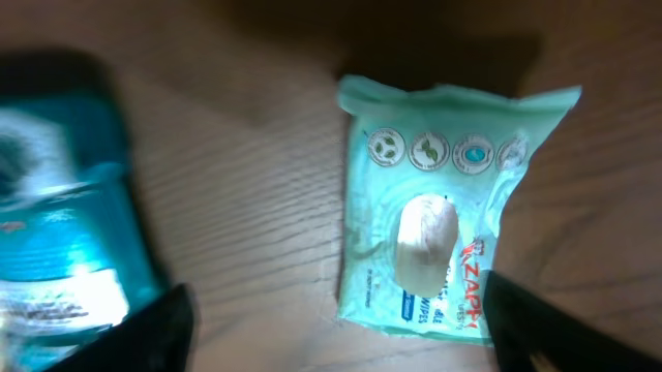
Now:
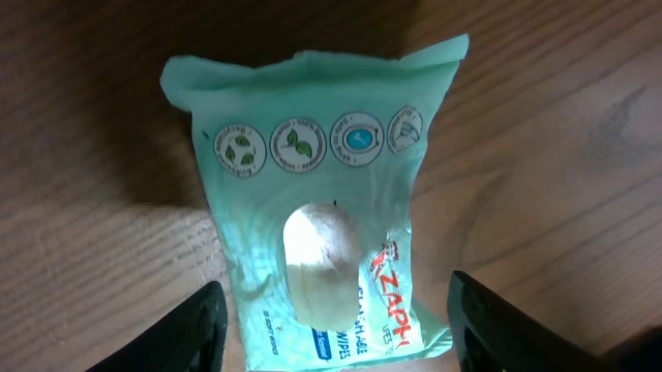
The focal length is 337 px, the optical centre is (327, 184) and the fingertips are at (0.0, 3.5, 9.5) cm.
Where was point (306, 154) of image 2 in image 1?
[433, 158]
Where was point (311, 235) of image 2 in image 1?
[420, 219]
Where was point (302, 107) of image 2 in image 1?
[436, 125]
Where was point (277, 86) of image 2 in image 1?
[421, 107]
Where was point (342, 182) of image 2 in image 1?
[455, 183]
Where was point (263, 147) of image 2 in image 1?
[403, 147]
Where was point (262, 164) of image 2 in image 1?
[399, 159]
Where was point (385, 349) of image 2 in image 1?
[456, 324]
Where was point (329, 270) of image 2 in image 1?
[423, 252]
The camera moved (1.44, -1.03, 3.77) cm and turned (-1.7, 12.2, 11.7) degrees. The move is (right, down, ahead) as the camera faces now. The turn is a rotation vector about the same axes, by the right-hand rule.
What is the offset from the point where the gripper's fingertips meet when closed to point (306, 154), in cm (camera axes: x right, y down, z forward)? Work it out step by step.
Match in image 1: (433, 158)
Lens distortion: small
Corrected for the turn = (433, 158) rotated by (1.7, -12.2, -11.7) degrees = (351, 136)
Disparity in x = 351 − 306 = 45 px
Pixels from centre = 351 − 327 = 24 px
Depth = (focal length × move right − pixels from centre × move ahead) / disparity = (337 × 1.44 − 24 × 3.77) / 45 = (485.28 − 90.48) / 45 = 394.8 / 45 = 8.8 cm
Right of the camera = (x − centre x) × depth / focal length = (306 − 327) × 8.8 / 337 = -0.5 cm
Down from the camera = (y − centre y) × depth / focal length = (154 − 184) × 8.8 / 337 = -0.8 cm
Offset = (right, down, depth) − fingertips = (-0.5, -0.8, 8.8) − (0.0, 3.5, 9.5) = (-0.5, -4.3, -0.7) cm
Would the fingertips close on that exact spot? no
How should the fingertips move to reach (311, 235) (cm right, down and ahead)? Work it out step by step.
Match in image 1: (420, 219)
Lens distortion: small
Corrected for the turn = (420, 219) rotated by (1.7, -12.2, -11.7) degrees = (350, 196)
Disparity in x = 350 − 311 = 39 px
Pixels from centre = 350 − 327 = 23 px
Depth = (focal length × move right − pixels from centre × move ahead) / disparity = (337 × 1.44 − 23 × 3.77) / 39 = (485.28 − 86.71) / 39 = 398.57 / 39 = 10.2 cm
Right of the camera = (x − centre x) × depth / focal length = (311 − 327) × 10.2 / 337 = -0.5 cm
Down from the camera = (y − centre y) × depth / focal length = (235 − 184) × 10.2 / 337 = 1.5 cm
Offset = (right, down, depth) − fingertips = (-0.5, 1.5, 10.2) − (0.0, 3.5, 9.5) = (-0.5, -2.0, 0.7) cm
Would the fingertips close on that exact spot? maybe
